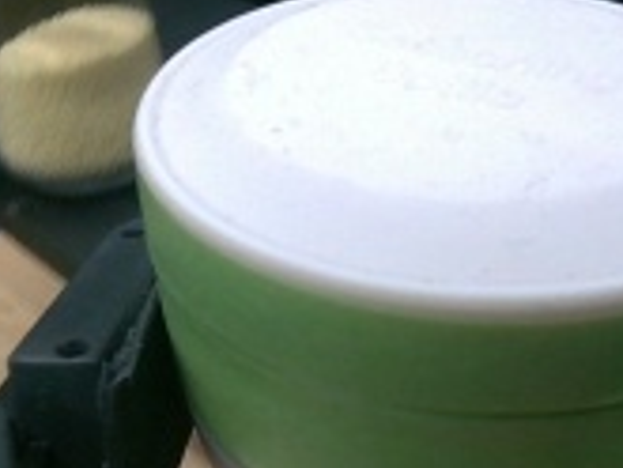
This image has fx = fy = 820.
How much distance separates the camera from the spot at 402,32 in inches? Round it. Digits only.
3

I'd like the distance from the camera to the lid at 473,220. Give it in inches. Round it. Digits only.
2

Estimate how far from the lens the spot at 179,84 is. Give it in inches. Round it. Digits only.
3

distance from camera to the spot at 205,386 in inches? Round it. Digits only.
3

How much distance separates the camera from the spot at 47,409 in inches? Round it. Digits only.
3

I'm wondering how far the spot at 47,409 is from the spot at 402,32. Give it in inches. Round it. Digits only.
2

